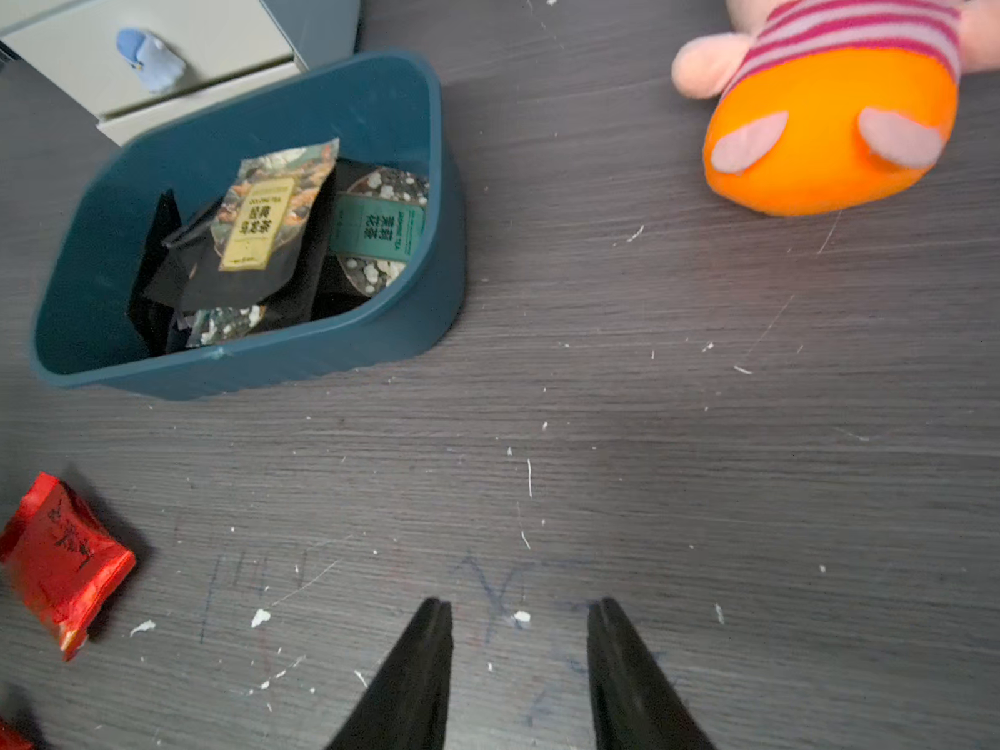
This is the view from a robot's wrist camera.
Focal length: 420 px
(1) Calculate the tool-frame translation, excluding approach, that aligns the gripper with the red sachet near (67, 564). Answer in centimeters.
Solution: left 26.1 cm, down 10.4 cm
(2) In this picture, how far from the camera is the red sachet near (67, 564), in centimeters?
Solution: 23.4 cm
